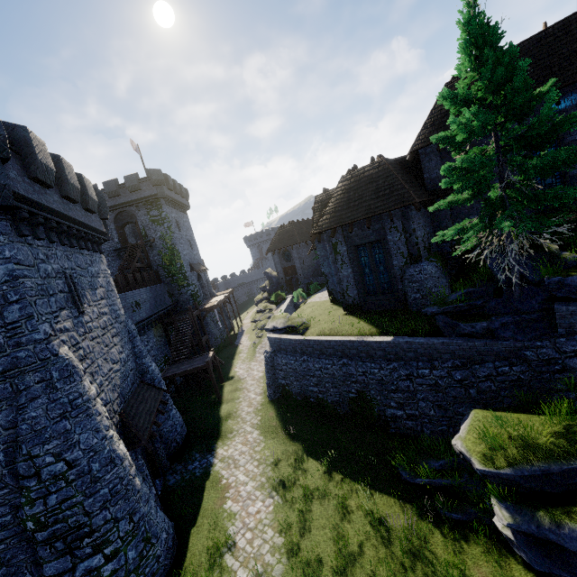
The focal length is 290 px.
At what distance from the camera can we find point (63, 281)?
11.7 m

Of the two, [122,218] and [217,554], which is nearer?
[217,554]

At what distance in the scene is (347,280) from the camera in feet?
63.5

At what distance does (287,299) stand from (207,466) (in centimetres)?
1963

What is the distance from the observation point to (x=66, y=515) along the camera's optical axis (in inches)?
361

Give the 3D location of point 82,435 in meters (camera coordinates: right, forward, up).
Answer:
(-6.89, 9.65, -4.90)

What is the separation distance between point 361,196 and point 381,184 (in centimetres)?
139

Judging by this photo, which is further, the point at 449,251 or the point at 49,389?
the point at 449,251

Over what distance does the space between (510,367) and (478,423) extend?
275 cm

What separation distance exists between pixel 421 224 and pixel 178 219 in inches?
1278

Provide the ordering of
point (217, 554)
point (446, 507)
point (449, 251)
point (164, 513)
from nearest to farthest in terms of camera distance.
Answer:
point (446, 507), point (217, 554), point (164, 513), point (449, 251)

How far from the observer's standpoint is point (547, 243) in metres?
10.9

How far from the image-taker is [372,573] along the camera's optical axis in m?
8.91

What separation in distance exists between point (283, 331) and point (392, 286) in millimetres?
7872

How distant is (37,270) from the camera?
1009 cm

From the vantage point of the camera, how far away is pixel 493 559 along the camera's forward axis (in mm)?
8445

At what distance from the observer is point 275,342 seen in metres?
19.6

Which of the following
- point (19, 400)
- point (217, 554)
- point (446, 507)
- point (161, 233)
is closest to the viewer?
point (19, 400)

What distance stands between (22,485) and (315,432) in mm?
12026

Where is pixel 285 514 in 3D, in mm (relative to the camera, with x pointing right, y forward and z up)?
(-129, 11766, -9210)

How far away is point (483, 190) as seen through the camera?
9.46 meters

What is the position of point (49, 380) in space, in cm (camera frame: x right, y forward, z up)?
(-780, 941, -301)

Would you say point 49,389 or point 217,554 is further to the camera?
point 217,554
